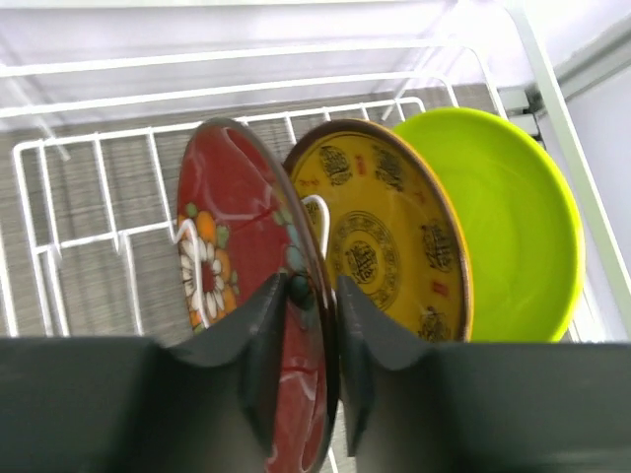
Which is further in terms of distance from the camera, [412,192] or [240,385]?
[412,192]

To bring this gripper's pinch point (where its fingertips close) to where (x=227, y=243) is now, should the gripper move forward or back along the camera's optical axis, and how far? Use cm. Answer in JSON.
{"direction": "forward", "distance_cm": 2.4}

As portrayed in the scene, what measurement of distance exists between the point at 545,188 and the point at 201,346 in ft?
0.537

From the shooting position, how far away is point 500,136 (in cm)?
18.7

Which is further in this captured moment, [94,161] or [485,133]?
[94,161]

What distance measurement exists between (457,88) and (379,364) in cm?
33.9

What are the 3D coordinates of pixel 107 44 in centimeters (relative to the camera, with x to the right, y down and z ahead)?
(-10.0, -9.2, 18.4)

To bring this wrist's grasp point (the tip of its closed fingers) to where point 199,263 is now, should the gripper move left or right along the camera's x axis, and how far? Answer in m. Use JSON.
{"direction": "left", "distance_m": 0.058}

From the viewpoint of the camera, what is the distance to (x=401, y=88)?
0.304m

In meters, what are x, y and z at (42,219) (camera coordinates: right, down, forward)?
(-0.163, -0.010, 0.227)

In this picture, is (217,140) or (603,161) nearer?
(217,140)

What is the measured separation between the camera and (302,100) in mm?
282

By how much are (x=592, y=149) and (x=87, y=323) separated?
17.81 inches

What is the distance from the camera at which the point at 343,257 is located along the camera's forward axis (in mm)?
205

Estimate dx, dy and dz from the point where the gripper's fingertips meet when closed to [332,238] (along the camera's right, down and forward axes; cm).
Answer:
(1.1, -1.6, 6.0)

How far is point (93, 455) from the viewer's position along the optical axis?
0.029 metres

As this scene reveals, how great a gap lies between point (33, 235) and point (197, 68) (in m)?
0.136

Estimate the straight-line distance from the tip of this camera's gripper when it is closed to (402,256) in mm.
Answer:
51

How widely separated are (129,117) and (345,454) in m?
0.258

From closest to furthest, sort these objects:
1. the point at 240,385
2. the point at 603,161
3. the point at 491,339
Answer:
the point at 240,385 → the point at 491,339 → the point at 603,161

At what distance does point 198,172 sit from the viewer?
0.179 metres

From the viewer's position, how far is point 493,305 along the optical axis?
0.188m

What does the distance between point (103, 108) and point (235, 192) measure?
0.127m

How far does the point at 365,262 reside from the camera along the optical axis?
195 millimetres

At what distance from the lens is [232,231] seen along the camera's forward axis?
0.550ft

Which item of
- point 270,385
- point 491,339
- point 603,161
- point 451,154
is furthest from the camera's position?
point 603,161

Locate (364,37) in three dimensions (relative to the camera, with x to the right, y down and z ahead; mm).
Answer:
(29, -121, 235)
